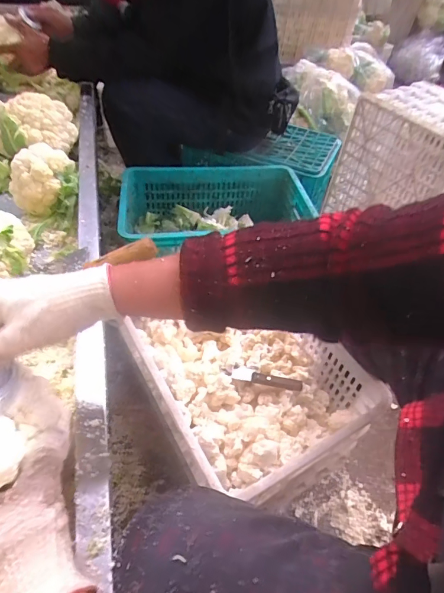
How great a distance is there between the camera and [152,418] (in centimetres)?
89.8

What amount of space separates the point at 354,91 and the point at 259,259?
65.29 inches

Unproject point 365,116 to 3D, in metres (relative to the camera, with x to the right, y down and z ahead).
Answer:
(0.394, -0.495, 1.059)

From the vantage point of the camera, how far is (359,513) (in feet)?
2.57

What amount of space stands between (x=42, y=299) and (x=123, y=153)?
1.14 m

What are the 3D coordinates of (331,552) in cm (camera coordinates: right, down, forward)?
(10.0, 23.4, 36.1)

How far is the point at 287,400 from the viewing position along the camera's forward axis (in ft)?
2.46

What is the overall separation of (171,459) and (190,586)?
1.854 ft

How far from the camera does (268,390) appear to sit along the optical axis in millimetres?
776

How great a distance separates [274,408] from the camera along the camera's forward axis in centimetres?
73.5

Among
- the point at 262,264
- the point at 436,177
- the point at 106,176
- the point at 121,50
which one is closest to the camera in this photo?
the point at 262,264

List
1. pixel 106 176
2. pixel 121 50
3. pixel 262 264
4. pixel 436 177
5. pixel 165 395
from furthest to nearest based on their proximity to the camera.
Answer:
pixel 106 176 → pixel 436 177 → pixel 121 50 → pixel 165 395 → pixel 262 264

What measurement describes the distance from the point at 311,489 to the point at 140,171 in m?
0.96

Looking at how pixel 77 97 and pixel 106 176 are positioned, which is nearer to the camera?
pixel 77 97

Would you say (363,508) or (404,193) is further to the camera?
(404,193)

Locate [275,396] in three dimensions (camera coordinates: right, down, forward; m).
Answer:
(0.105, 0.198, 0.771)

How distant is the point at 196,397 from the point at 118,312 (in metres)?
0.42

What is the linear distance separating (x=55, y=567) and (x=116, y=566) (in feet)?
0.19

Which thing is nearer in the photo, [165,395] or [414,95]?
[165,395]

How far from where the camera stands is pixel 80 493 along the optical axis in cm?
36.9

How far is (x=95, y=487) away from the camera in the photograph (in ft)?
1.22

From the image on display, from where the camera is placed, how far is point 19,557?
0.945 ft

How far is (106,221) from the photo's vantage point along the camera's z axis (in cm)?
138.5
